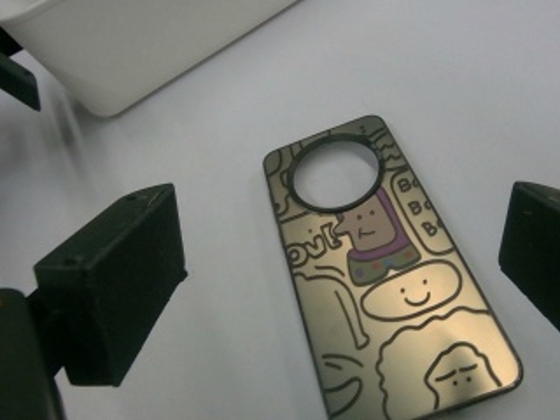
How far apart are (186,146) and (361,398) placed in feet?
0.68

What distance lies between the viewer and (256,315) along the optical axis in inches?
7.59

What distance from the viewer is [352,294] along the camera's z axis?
17.2 centimetres

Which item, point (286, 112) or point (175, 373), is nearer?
point (175, 373)

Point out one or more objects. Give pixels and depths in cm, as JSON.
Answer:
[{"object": "phone case", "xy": [385, 280], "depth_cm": 17.0}]

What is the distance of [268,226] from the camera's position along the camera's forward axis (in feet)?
0.73

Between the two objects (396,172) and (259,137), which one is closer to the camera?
(396,172)

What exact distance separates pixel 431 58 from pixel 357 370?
0.699 feet

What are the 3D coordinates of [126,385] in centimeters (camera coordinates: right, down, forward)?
(-7.6, 8.7, 19.5)

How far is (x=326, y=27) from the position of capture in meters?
0.32

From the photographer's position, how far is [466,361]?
14.3cm

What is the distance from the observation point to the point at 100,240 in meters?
0.07

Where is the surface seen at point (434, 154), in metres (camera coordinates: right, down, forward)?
(0.089, -0.032, 0.212)

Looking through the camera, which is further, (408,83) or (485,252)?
(408,83)

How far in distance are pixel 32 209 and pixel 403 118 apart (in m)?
0.28

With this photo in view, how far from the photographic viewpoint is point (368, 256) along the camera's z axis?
179mm

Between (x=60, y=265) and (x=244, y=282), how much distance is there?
5.60 inches

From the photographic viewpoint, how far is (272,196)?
21.8 centimetres
